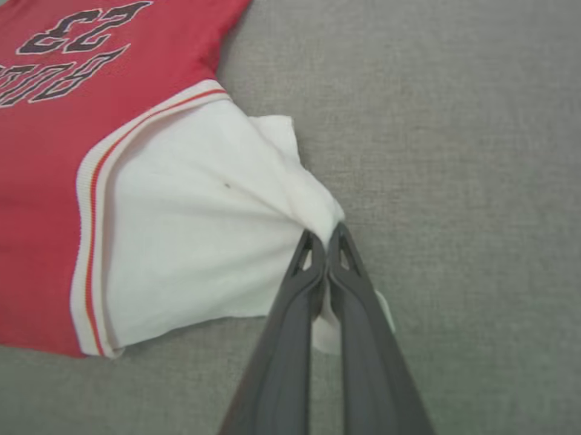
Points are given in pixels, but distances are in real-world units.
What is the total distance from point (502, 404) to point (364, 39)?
0.224m

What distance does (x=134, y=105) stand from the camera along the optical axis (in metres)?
0.174

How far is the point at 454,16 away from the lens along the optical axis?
206mm

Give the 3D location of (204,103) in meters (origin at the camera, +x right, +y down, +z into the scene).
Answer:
(-0.044, -0.059, 0.156)

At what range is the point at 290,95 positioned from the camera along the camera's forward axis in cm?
18.7

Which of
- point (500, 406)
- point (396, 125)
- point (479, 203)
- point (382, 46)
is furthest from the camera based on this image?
point (382, 46)

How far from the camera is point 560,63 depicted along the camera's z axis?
166 millimetres

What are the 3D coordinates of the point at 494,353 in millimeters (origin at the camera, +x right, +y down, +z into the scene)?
(79, 53, 105)

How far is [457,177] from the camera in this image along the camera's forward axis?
0.143 m

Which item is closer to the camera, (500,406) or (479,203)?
(500,406)

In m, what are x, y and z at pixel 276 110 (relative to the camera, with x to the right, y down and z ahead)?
(-0.008, -0.066, 0.183)

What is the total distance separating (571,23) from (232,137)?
25.9 cm

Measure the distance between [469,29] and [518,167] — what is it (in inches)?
4.96

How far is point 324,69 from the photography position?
193 mm

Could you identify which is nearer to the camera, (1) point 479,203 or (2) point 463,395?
(2) point 463,395

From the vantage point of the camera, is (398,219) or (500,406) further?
(398,219)

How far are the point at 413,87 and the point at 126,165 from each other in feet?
0.543

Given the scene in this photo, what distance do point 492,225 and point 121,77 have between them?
0.757ft

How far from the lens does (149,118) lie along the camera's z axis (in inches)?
6.15

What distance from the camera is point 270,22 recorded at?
0.232 meters

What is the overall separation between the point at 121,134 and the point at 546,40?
275 mm

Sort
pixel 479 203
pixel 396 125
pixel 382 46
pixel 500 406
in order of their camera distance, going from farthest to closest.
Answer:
pixel 382 46, pixel 396 125, pixel 479 203, pixel 500 406

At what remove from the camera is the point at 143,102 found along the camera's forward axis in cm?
17.3
